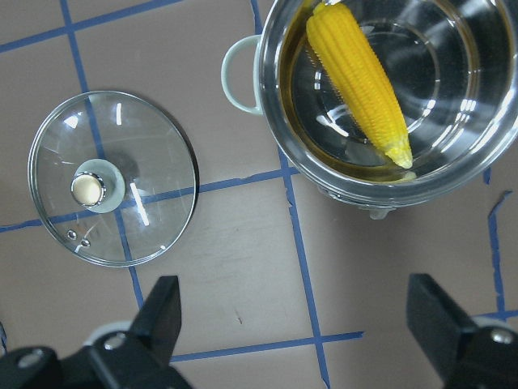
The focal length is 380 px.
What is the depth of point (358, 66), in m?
0.36
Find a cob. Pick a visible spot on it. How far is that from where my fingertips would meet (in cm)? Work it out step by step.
Where the fingertips would meet: at (292, 285), depth ≈ 15.9 cm
Cob: at (338, 42), depth ≈ 35.8 cm
Ahead = object depth - fingertip depth = 35.8 - 15.9 = 19.9 cm
Right of the fingertips ≈ 5.8 cm
Down from the fingertips ≈ -18.1 cm
Distance = √(ahead² + right² + down²) = √(19.9² + 5.8² + (-18.1)²) = 27.5 cm
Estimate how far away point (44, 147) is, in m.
0.52
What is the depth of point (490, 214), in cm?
46.3
